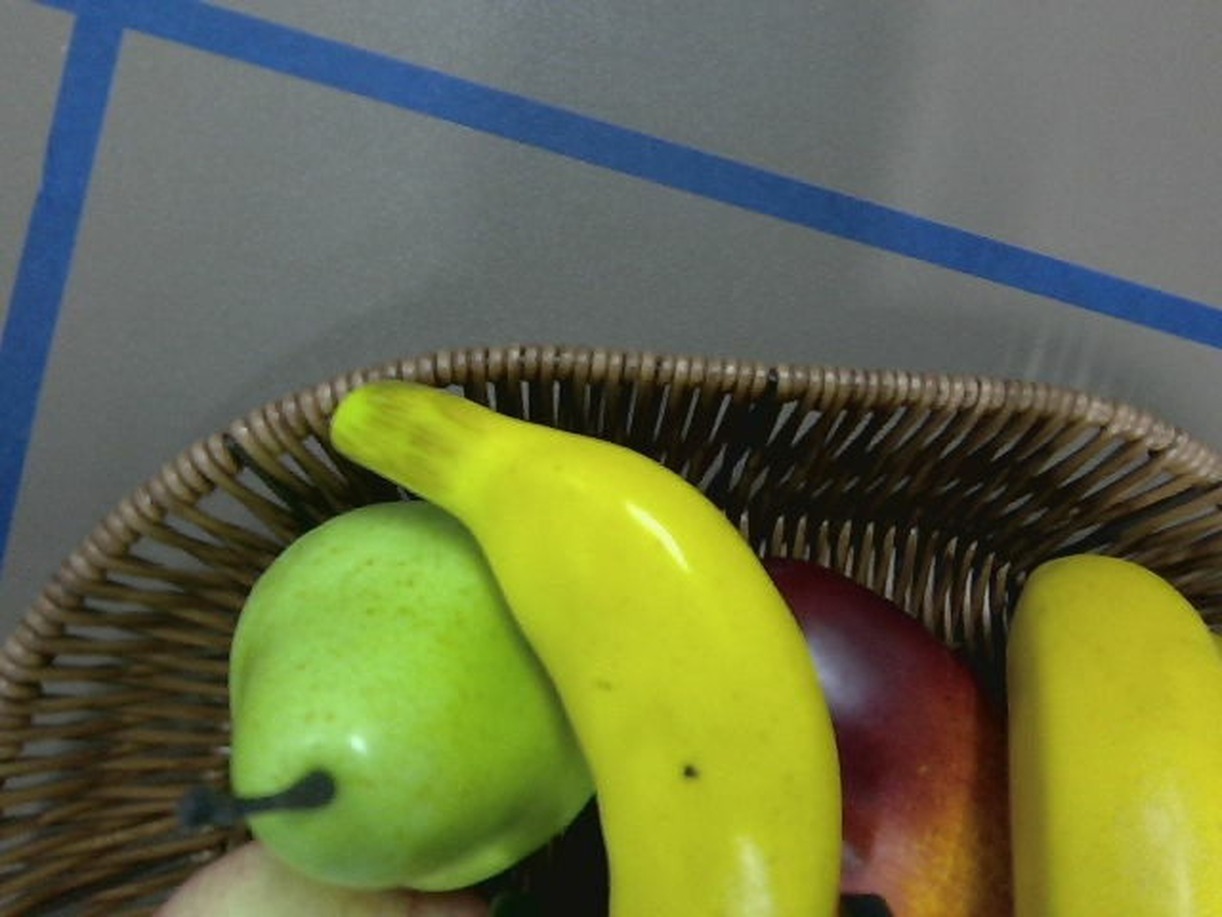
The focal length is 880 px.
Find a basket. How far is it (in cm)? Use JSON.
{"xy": [927, 486], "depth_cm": 20.5}
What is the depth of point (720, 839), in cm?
11.7
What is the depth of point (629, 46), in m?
0.20
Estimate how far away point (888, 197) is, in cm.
21.7
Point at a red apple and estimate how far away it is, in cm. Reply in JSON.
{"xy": [919, 726], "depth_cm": 15.4}
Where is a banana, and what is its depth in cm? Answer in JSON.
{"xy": [663, 635], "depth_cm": 12.1}
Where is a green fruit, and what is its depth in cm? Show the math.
Position in the image: (388, 677)
Edge pixels: (234, 786), (524, 641)
Apparent span = √((524 − 234)² + (786 − 641)²) = 324 px
True span ≈ 4.7 cm
Distance = focal length × true span / apparent span = 880 × 4.7 / 324 = 12.8 cm
